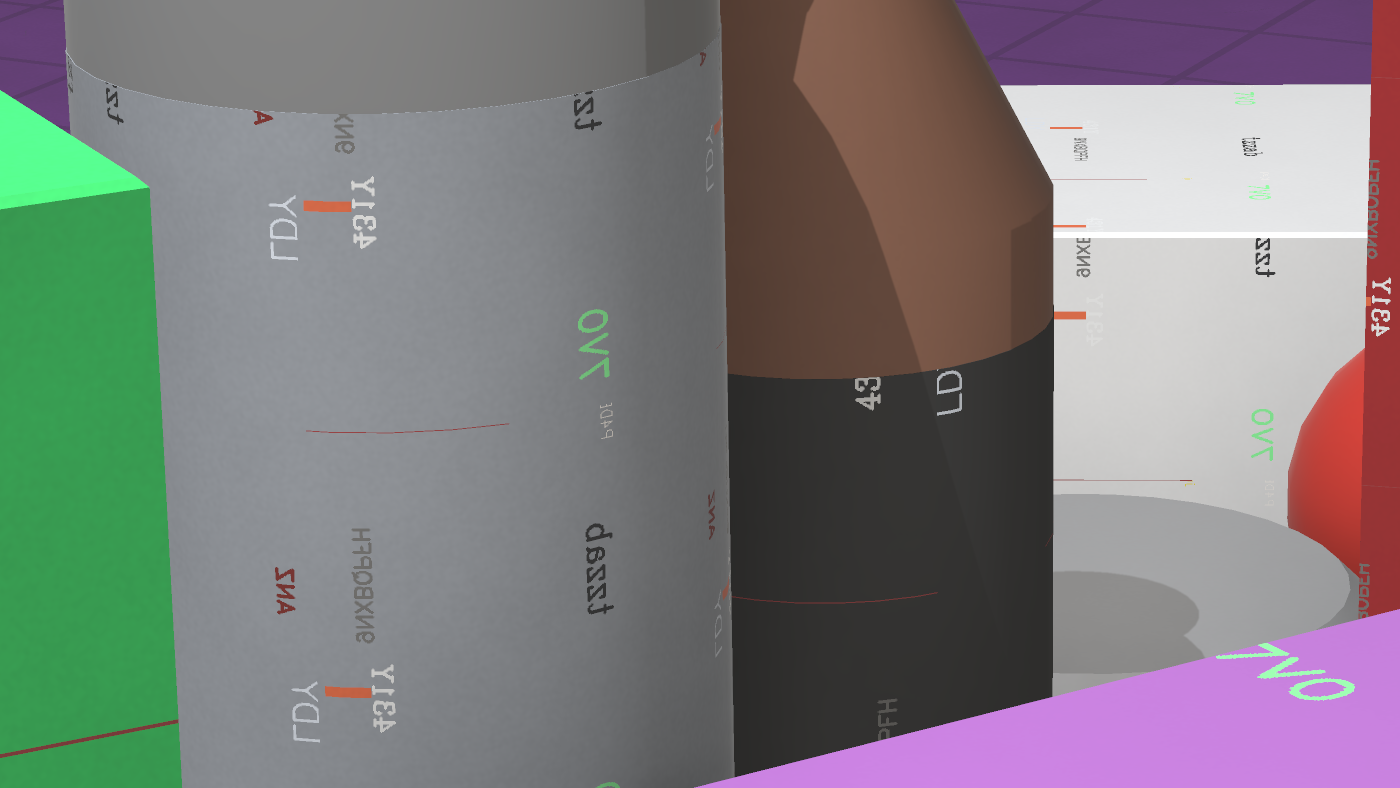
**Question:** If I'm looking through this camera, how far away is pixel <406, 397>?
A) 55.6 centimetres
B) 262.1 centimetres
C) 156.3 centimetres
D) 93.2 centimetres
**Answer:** A) 55.6 centimetres

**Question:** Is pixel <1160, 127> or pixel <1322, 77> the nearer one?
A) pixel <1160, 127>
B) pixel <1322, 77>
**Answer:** A) pixel <1160, 127>

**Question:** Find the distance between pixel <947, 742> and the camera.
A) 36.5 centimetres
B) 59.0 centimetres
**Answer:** B) 59.0 centimetres

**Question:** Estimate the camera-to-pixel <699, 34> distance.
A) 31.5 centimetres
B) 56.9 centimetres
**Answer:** B) 56.9 centimetres

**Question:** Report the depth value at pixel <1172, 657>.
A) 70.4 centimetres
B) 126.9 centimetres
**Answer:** A) 70.4 centimetres

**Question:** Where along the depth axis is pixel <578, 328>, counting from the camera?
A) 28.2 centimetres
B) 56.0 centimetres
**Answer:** B) 56.0 centimetres

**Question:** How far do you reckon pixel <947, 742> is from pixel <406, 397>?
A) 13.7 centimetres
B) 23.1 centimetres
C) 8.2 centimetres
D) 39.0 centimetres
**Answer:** C) 8.2 centimetres

